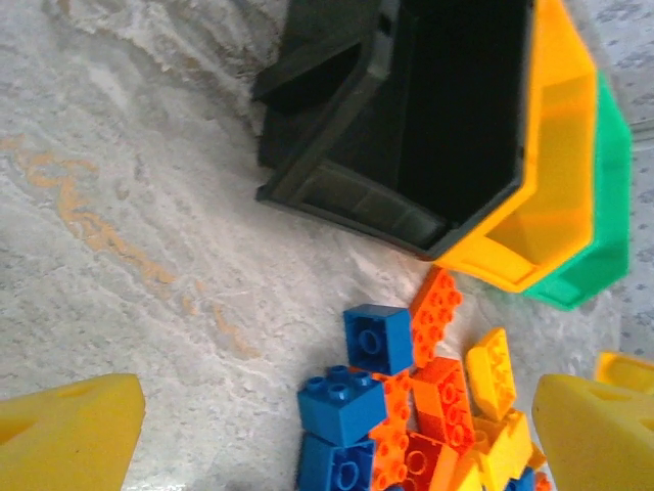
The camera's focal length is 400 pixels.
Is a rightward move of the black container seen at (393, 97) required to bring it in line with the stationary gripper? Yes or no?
No
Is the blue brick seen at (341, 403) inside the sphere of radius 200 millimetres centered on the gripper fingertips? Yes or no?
Yes
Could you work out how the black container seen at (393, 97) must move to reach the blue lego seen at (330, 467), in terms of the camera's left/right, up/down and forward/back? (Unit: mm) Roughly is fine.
Left: 41 millimetres, down: 198 millimetres, back: 74 millimetres
